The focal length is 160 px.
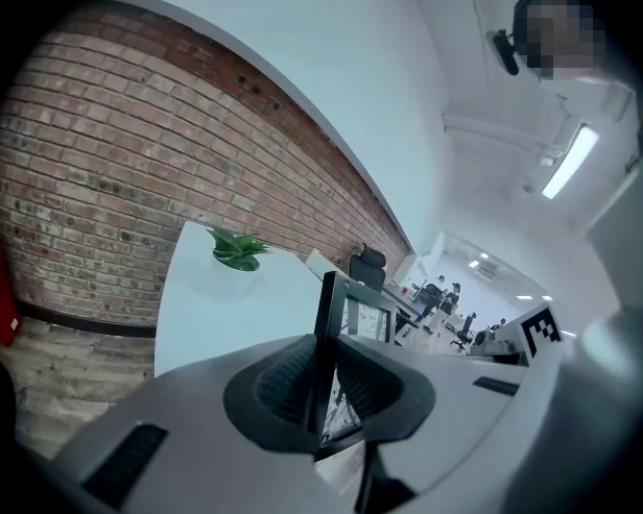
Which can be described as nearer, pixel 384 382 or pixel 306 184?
pixel 384 382

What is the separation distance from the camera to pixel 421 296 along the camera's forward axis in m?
2.089

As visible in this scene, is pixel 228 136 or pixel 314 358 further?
pixel 228 136

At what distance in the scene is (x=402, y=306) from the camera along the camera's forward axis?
1.450 meters

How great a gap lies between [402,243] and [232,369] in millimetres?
2626

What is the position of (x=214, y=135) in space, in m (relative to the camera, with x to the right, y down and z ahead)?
(-0.426, -0.485, 0.463)

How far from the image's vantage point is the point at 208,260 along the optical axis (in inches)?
16.55

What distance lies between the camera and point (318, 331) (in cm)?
10.7

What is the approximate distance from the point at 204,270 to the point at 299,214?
65.0 cm

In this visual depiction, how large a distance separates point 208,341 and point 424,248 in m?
3.256

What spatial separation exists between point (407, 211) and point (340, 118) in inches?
50.37

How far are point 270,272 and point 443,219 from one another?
3.250 meters

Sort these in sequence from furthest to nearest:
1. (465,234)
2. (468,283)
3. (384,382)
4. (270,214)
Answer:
(468,283)
(465,234)
(270,214)
(384,382)

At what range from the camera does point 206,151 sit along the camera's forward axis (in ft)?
1.568

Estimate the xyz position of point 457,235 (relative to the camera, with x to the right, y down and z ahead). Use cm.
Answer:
(243.8, -39.2, 229.6)

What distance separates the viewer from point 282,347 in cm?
8.8

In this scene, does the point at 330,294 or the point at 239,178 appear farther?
the point at 239,178

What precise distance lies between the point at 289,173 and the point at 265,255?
1.454ft

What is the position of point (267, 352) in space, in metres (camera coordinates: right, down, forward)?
(-0.031, 0.056, 0.081)

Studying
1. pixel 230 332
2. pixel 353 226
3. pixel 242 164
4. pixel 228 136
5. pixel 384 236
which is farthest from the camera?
pixel 384 236

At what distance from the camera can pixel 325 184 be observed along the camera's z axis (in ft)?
3.041

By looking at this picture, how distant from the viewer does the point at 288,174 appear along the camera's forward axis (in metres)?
0.755

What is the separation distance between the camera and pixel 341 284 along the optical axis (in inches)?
4.73
